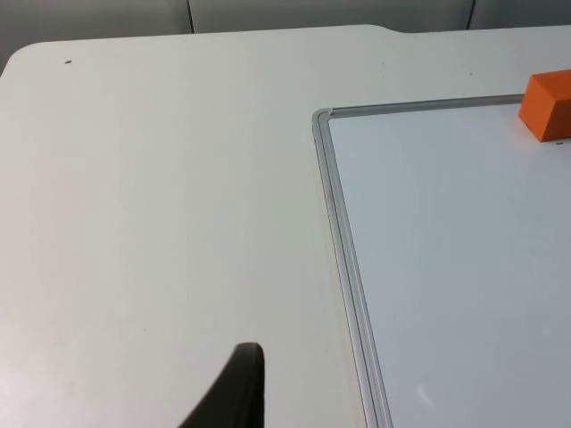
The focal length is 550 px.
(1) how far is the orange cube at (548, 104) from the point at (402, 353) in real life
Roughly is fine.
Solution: 12 in
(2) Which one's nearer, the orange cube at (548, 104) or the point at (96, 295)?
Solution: The point at (96, 295)
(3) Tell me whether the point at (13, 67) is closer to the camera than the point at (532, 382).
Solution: No
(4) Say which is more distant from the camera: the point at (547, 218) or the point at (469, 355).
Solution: The point at (547, 218)
